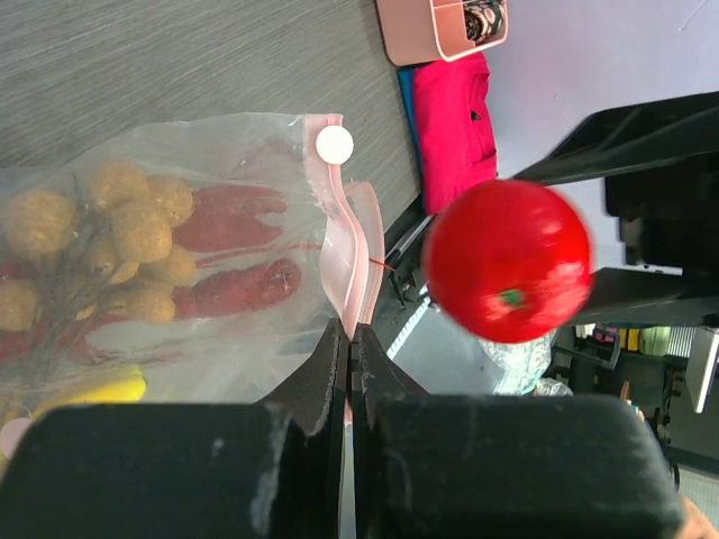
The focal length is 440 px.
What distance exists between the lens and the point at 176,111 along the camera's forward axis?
0.374 m

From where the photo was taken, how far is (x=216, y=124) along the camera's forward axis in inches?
15.53

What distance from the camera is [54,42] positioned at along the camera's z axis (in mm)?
303

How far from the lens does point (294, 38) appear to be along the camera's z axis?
18.40 inches

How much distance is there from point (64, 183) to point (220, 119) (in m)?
0.145

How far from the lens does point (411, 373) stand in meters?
0.709

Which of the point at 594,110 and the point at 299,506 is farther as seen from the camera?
the point at 594,110

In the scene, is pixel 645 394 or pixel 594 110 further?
pixel 645 394

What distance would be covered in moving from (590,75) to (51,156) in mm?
740

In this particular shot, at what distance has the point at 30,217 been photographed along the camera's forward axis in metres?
0.283

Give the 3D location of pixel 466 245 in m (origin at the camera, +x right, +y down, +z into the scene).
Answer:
(0.045, -0.011, 0.186)

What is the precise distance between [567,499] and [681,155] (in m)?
0.213

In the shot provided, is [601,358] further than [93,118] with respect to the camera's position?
Yes

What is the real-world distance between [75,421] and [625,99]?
0.844 m

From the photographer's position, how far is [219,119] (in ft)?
1.315

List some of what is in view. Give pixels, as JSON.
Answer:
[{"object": "pinkish zipper strip", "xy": [338, 241]}]

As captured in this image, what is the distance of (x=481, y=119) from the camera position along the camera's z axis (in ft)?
2.474

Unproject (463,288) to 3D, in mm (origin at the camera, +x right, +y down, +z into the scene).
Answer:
(44, 7, 189)
